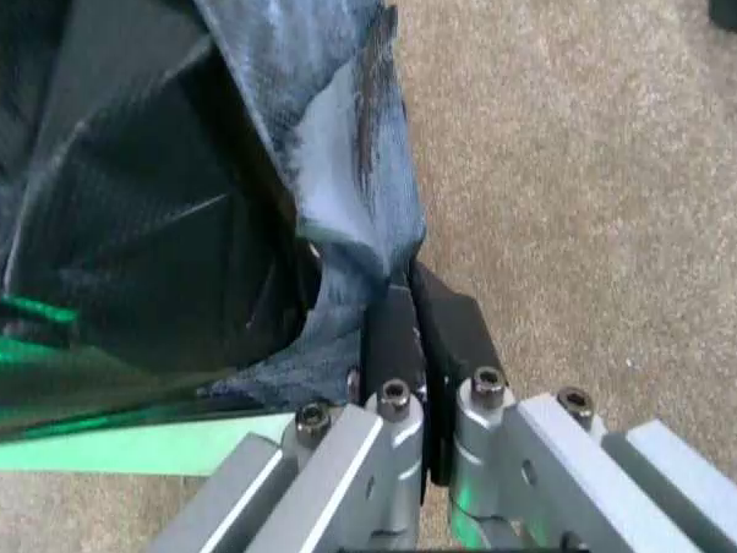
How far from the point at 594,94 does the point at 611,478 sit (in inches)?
14.52

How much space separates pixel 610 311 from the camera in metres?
0.30

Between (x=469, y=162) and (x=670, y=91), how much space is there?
183 millimetres

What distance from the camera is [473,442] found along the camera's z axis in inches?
3.39

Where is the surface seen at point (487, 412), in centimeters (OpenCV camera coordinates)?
(2.6, 2.2, 8.5)

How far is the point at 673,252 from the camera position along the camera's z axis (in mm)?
310

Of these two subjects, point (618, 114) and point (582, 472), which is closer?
point (582, 472)

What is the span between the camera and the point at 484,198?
1.132 feet

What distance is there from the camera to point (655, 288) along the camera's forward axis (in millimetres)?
304

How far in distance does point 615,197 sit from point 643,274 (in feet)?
0.17

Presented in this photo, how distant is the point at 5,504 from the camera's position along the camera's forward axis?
1.119ft

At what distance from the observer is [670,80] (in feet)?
1.16

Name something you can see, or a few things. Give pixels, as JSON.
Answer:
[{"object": "bag", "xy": [153, 231]}]

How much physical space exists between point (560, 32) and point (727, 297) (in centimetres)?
22.4

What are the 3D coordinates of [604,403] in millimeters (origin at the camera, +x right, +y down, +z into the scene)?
(172, 69, 288)

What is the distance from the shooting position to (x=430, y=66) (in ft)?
1.28

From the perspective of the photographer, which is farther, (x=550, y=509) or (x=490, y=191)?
(x=490, y=191)

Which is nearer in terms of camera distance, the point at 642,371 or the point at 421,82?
the point at 642,371
